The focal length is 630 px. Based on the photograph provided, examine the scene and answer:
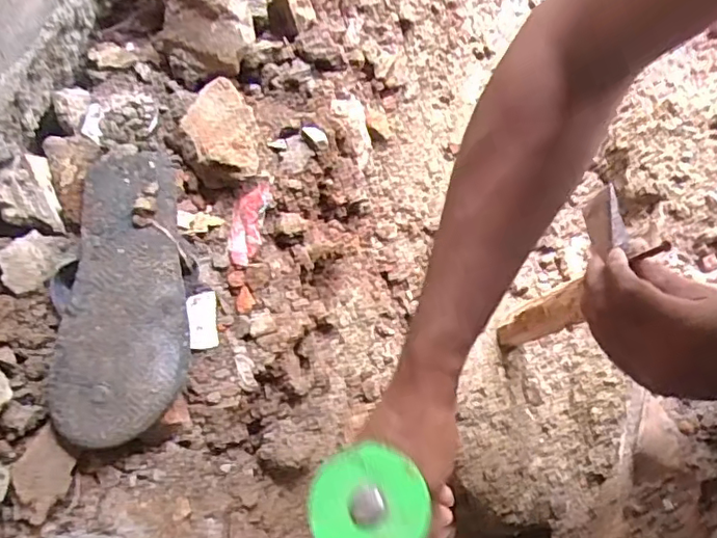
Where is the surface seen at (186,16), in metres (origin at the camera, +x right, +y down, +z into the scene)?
(-0.179, -0.263, 0.652)

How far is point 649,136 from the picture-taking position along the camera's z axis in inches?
28.19

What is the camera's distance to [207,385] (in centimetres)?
56.1

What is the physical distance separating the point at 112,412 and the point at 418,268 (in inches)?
14.84

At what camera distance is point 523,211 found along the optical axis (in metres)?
0.413

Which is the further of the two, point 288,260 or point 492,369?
point 492,369

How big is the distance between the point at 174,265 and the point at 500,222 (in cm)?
30.1

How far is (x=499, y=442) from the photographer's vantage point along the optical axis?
66.5cm

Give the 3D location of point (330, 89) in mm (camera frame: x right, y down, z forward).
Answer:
(-31, -200, 700)

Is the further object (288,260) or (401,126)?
(401,126)

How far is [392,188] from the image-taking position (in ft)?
2.548

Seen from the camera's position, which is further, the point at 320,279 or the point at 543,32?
the point at 320,279

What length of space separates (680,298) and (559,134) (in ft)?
0.468

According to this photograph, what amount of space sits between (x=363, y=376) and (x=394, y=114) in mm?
351

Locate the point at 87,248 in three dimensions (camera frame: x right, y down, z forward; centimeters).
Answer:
(-24.2, -1.8, 56.0)

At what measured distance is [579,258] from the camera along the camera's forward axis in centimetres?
74.0

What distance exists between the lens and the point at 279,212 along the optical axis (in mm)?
628

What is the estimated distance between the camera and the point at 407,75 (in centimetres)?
82.6

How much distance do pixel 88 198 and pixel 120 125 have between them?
0.322 feet

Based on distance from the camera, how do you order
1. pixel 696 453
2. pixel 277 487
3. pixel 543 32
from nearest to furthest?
pixel 543 32 < pixel 696 453 < pixel 277 487

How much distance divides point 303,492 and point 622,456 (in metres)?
0.299

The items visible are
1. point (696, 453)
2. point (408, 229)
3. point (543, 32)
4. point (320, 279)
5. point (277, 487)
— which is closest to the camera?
point (543, 32)

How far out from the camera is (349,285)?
2.313 ft
